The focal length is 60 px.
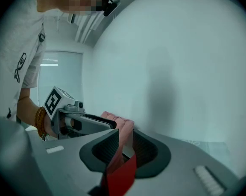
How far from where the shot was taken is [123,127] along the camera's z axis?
54.4 cm

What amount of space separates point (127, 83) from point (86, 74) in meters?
1.47

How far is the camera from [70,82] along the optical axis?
1.35 metres

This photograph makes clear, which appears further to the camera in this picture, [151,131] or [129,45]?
[129,45]

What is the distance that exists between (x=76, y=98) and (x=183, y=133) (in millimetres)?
2000

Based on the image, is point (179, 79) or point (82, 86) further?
point (82, 86)

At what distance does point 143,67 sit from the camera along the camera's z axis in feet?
1.80

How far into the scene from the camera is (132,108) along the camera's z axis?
0.69m

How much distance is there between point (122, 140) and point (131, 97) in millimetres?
433

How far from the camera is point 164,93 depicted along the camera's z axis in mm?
432

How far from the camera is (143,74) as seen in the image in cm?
56.1

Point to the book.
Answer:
(122, 178)

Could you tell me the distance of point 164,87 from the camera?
1.402 feet

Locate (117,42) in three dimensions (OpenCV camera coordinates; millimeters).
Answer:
(-91, -828, 784)

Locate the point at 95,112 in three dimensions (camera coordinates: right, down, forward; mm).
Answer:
(-715, 379, 1555)

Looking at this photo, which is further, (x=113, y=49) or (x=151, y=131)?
(x=113, y=49)

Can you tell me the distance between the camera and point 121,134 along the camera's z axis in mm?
489

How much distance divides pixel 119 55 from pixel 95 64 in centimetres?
90.6
